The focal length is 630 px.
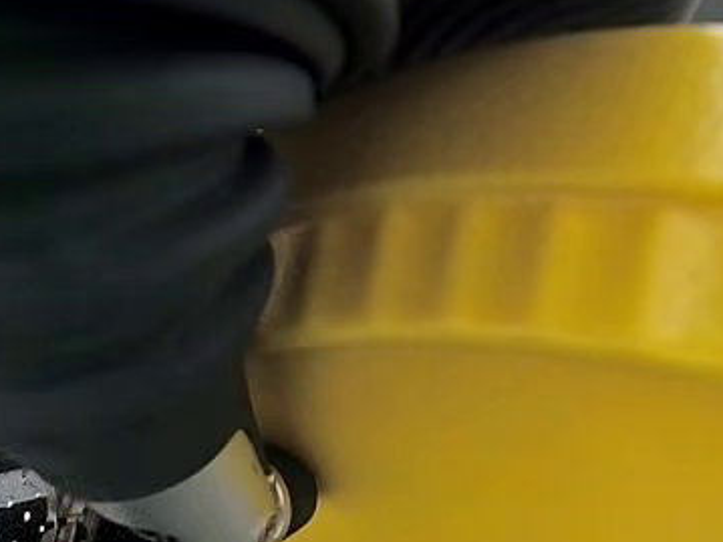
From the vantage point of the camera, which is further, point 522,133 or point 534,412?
point 534,412

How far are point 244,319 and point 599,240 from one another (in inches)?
1.58

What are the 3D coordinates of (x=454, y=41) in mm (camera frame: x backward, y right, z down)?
(-80, 11, -27)

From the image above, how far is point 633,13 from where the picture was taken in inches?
3.03

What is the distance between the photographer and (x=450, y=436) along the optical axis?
0.104 metres

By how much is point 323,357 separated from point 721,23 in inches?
8.31

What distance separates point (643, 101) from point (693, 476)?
62mm

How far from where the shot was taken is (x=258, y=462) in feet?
0.309

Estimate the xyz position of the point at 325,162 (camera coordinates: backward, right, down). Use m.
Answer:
(-0.082, -0.004, -0.013)

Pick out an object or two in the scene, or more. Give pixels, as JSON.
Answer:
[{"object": "yellow plate", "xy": [701, 450]}]

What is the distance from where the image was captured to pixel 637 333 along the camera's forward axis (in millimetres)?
65

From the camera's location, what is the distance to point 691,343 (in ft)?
0.204

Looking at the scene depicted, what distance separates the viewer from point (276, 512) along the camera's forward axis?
10.5 centimetres

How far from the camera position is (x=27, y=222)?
0.054m

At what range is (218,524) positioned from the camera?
0.091m

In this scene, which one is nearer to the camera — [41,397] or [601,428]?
[41,397]

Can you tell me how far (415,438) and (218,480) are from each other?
3.5 centimetres

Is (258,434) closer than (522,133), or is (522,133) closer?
(522,133)
